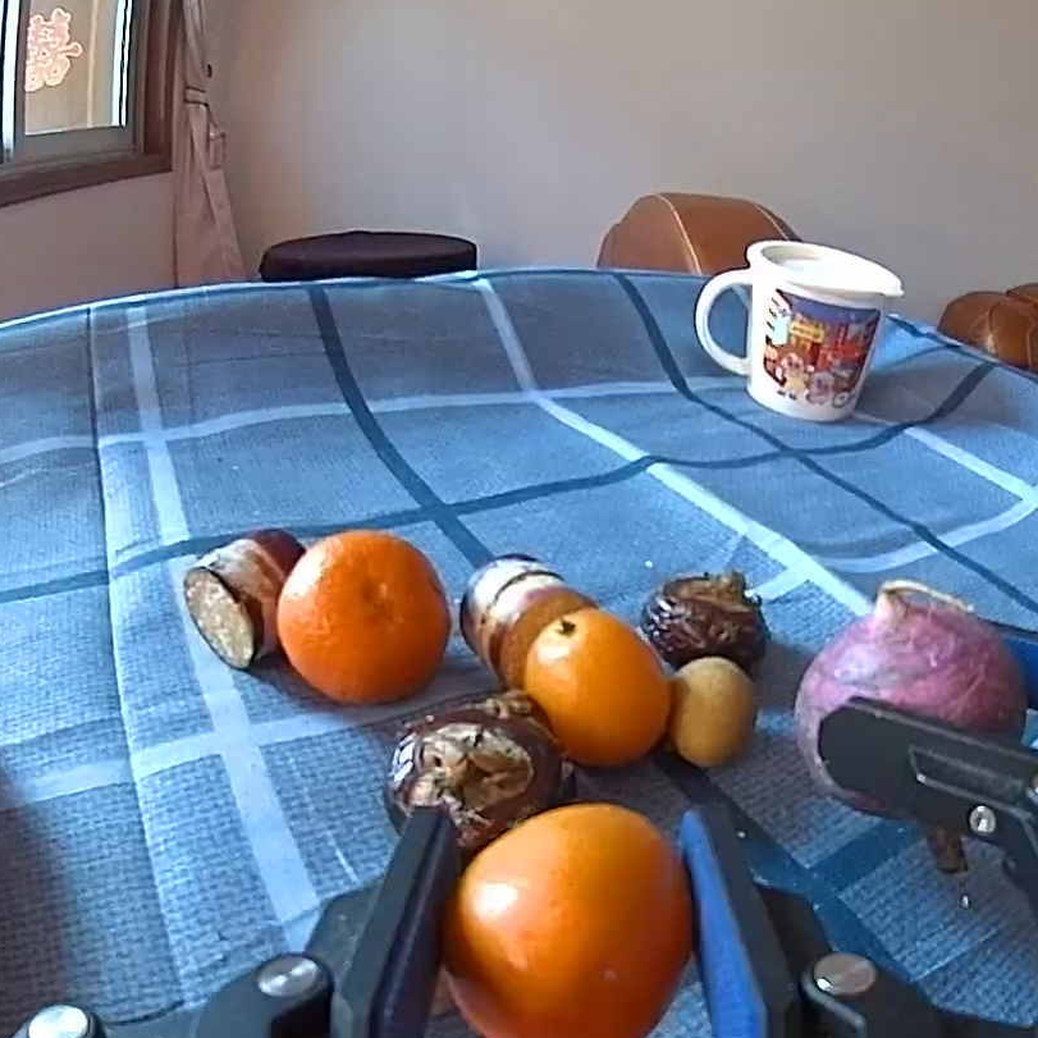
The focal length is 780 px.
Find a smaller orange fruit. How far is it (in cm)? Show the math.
Pixel: (599, 680)
Endpoints: (554, 619), (644, 753)
Span in pixels = √((644 - 554)² + (753 - 619)²) = 161 px
Physical span ≈ 4.0 cm
Distance from the camera = focal length × physical span / span in pixels = 780 × 4.0 / 161 = 19.4 cm
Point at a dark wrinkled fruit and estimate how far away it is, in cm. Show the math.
Pixel: (485, 760)
Endpoints: (392, 818), (547, 727)
Span in pixels = √((547 - 392)² + (818 - 727)²) = 180 px
Physical span ≈ 4.0 cm
Distance from the camera = focal length × physical span / span in pixels = 780 × 4.0 / 180 = 17.3 cm
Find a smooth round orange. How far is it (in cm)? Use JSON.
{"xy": [571, 923], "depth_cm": 9.2}
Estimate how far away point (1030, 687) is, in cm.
16.1
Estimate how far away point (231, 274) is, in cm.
206.1
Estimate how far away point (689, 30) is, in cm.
187.9
